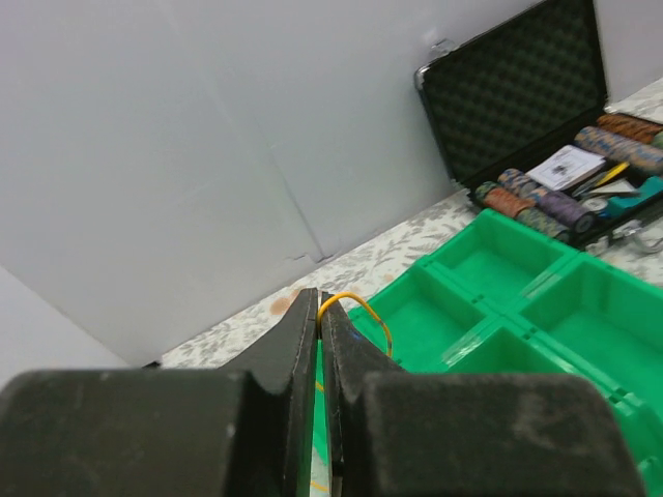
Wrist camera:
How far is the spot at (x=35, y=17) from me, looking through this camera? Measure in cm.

about 45.1 cm

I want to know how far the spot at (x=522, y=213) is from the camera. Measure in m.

about 0.577 m

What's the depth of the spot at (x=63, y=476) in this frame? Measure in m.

about 0.029 m

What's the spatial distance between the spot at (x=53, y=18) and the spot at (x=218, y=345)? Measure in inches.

about 20.0 in

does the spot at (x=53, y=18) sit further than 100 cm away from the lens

no

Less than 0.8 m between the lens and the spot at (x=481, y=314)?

yes

